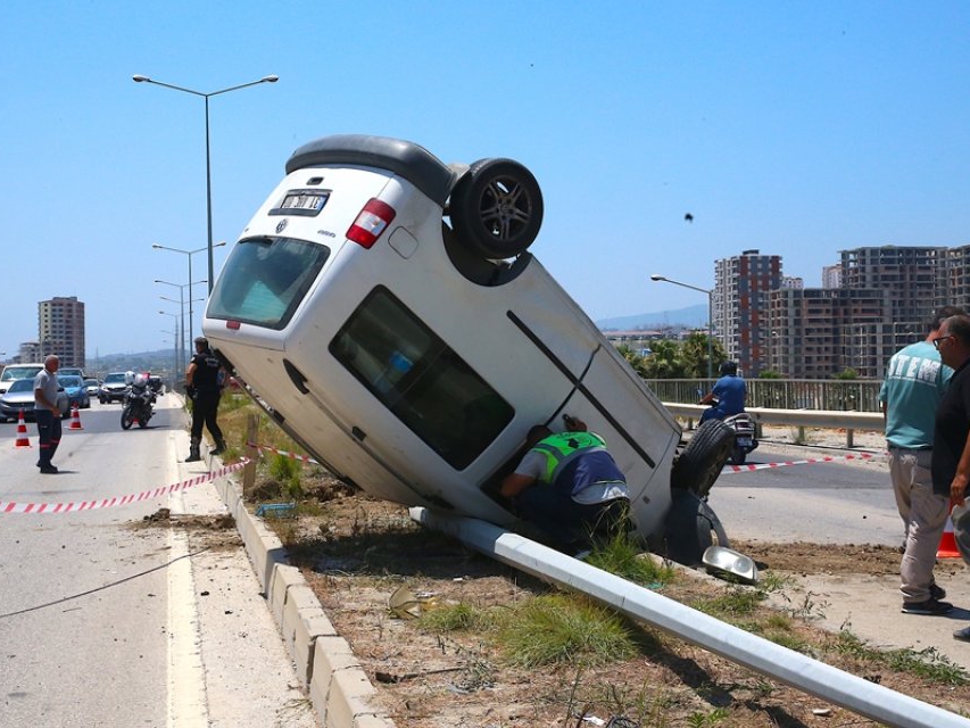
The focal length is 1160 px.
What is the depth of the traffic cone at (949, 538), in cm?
935.2
